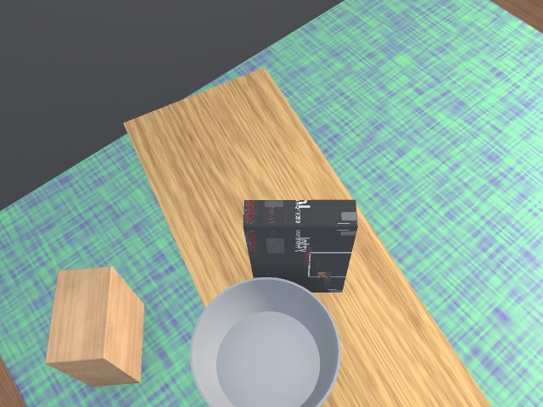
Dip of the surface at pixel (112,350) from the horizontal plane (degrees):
90°
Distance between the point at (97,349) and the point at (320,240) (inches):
8.9 inches
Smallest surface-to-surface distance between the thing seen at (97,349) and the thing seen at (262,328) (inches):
2.7 inches
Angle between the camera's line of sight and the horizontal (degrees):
61°
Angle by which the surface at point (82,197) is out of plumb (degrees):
90°
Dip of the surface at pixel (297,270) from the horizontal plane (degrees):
90°
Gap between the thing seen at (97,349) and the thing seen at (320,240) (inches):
5.3 inches
